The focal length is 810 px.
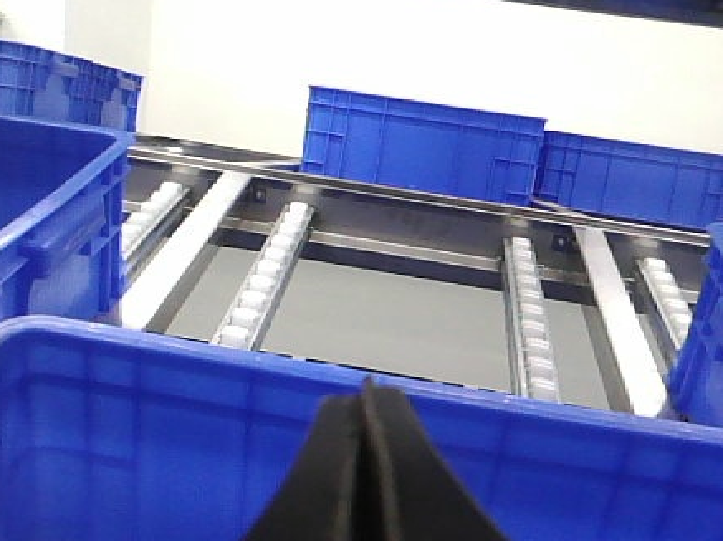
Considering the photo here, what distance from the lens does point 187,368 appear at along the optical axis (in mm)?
451

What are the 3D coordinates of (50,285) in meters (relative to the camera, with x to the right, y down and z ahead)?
(-0.238, 0.011, 0.622)

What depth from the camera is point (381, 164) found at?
150.3cm

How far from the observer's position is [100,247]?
28.14 inches

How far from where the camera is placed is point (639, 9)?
2035 mm

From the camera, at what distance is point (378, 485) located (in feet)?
0.30

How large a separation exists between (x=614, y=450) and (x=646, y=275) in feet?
2.18

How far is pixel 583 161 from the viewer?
5.983 feet

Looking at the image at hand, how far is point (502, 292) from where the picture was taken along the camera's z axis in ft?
3.38

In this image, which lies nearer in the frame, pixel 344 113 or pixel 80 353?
pixel 80 353

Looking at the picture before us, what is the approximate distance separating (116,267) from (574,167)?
4.259ft

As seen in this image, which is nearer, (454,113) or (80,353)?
(80,353)

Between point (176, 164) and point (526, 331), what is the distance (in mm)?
541

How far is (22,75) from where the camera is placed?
1.51 metres

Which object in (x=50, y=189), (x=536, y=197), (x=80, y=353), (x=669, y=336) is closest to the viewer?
(x=80, y=353)

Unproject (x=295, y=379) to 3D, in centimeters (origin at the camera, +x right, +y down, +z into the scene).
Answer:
(-3.6, 5.9, 44.6)

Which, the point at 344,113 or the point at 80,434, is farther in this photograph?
the point at 344,113

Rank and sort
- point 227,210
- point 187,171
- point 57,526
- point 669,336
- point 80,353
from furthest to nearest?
point 187,171 → point 227,210 → point 669,336 → point 57,526 → point 80,353

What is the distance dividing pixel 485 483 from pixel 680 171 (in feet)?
4.97

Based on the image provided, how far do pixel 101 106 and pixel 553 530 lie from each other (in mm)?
1647

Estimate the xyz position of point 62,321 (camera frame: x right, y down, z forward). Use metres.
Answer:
(-0.168, 0.029, 0.459)

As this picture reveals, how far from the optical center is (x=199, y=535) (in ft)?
1.65

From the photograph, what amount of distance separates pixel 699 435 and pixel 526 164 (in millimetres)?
1080
